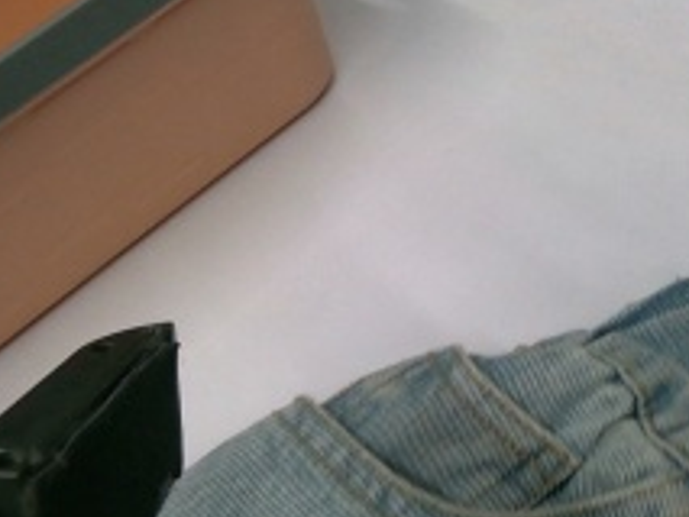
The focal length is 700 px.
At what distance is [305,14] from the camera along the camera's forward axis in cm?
27.4

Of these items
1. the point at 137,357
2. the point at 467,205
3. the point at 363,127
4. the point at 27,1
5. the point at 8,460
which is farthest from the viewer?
the point at 27,1

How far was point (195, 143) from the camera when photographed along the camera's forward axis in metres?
0.269

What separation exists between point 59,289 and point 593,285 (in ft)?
0.626

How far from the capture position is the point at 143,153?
25.8cm

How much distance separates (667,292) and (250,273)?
0.463 ft

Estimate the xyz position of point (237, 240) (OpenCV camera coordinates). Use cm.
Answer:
(-3.9, -0.6, 26.6)

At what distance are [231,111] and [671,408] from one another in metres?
0.190

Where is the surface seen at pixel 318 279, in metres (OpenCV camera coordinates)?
(-0.009, 0.008, 0.242)

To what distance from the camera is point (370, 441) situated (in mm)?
166

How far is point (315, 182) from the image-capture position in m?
0.272

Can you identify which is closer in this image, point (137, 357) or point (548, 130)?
point (137, 357)

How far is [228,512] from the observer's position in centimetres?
17.0

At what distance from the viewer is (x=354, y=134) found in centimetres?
28.2

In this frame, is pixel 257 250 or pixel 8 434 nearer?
pixel 8 434

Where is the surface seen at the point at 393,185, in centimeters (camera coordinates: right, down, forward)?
(1.8, -2.6, 25.8)

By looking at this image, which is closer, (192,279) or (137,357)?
(137,357)

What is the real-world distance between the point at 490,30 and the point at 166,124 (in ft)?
0.449

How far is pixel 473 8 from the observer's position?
307mm

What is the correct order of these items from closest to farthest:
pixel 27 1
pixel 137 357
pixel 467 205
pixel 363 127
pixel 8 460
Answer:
1. pixel 8 460
2. pixel 137 357
3. pixel 467 205
4. pixel 363 127
5. pixel 27 1

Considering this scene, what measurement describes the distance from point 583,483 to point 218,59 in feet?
0.618

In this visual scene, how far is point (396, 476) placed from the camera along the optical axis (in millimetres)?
158
